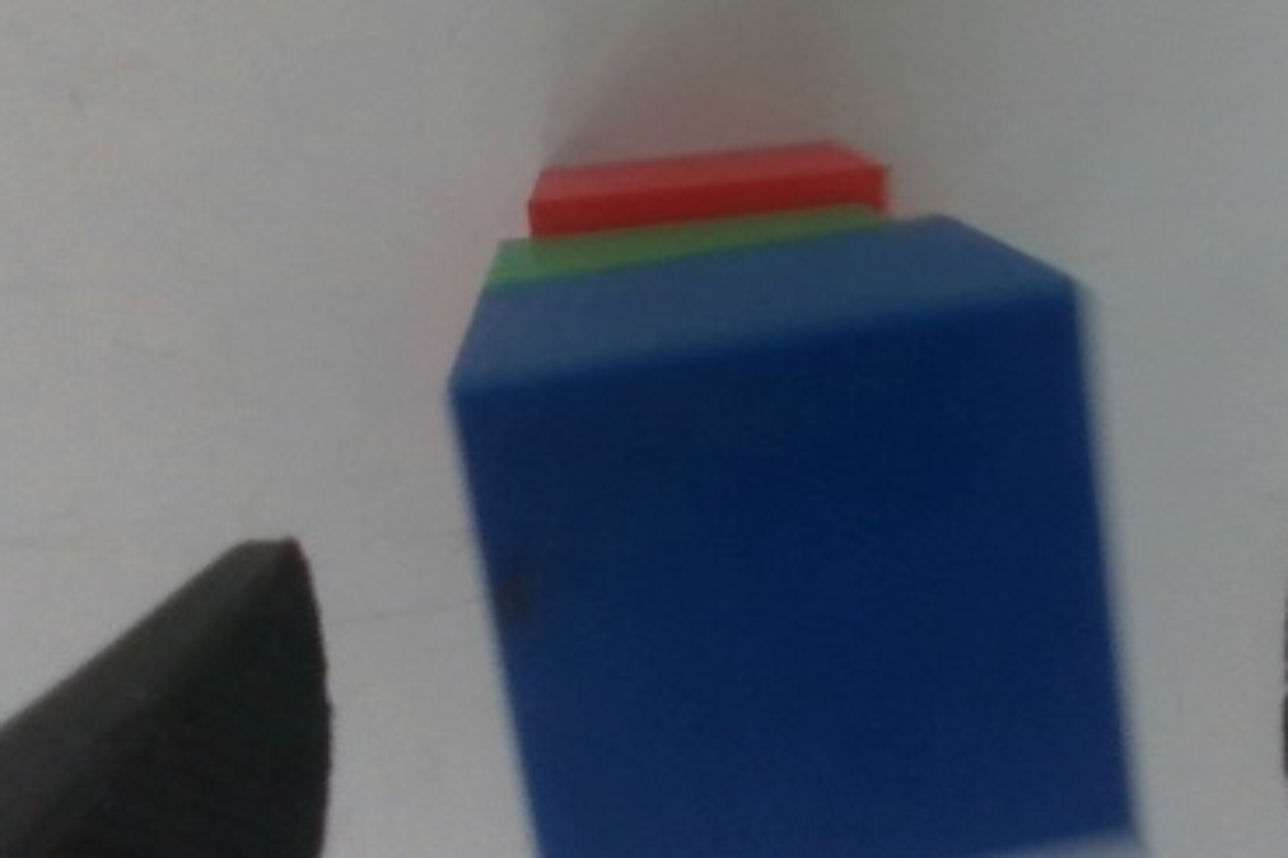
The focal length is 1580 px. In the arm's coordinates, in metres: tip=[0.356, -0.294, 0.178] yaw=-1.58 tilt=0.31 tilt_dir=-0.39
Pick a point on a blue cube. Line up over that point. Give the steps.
Blue cube: pixel (789, 537)
Spot straight below the gripper: (773, 491)
Gap right in the picture ≈ 0.001 m
Gap up in the picture ≈ -0.005 m
Picture right, in the arm's axes = (cos(yaw), sin(yaw)) = (cos(-1.58), sin(-1.58)) = (-0.009, -1.000)
Picture up, in the arm's axes = (-sin(yaw), cos(yaw)) = (1.000, -0.009)
Move = gap right × picture right + gap up × picture up = 0.001 × (-0.009, -1.000) + (-0.005) × (1.000, -0.009) = (-0.005, -0.001) m
Goal = tip + move = (0.356, -0.294) + (-0.005, -0.001) = (0.351, -0.295) m
Length of the move = √((-0.005)² + (-0.001)²) = 0.005 m
Lined up before the move (within 0.02 m)? 0.005 < 0.02, so yes
